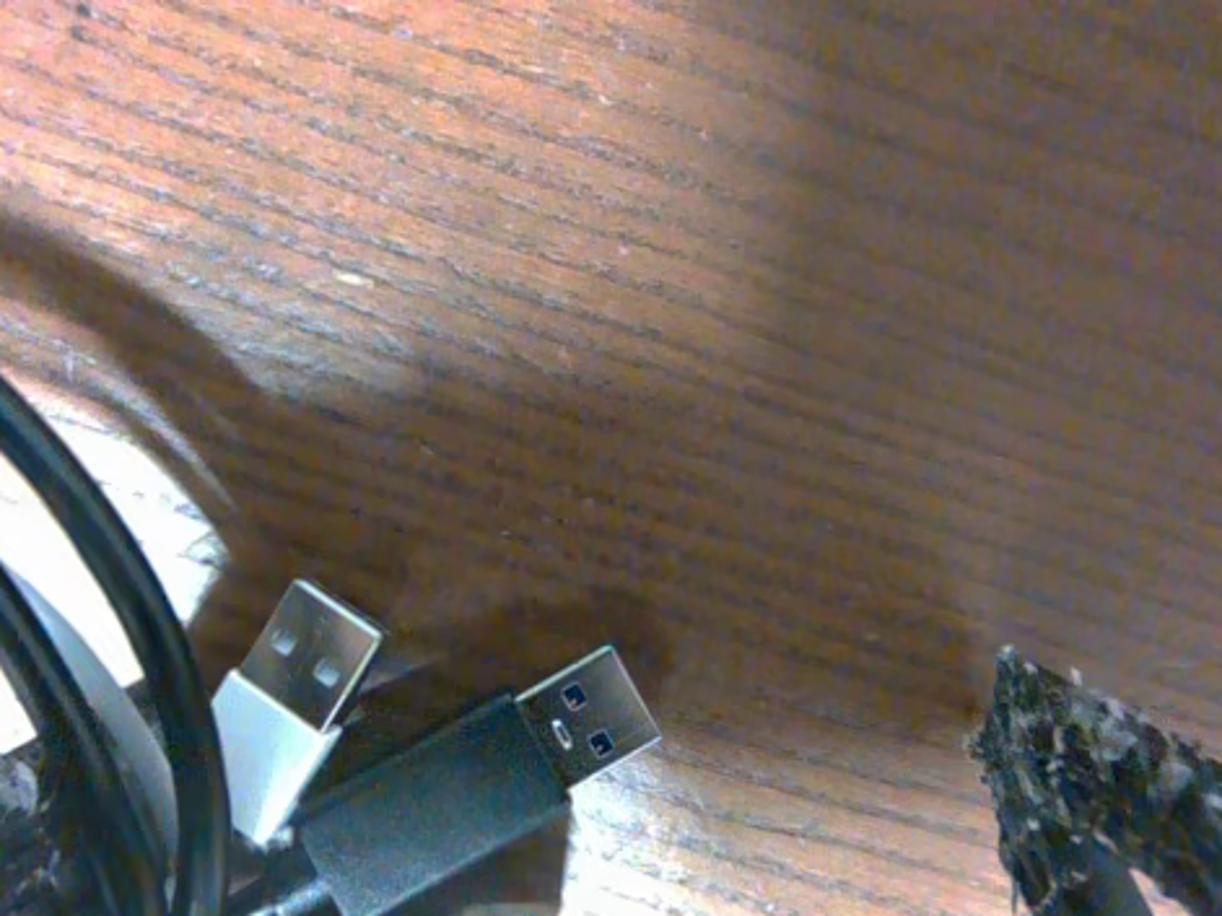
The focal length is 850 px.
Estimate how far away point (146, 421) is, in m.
0.092
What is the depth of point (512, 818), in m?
0.095
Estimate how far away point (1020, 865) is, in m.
0.091
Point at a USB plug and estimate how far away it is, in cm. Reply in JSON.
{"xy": [286, 691], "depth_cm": 9.3}
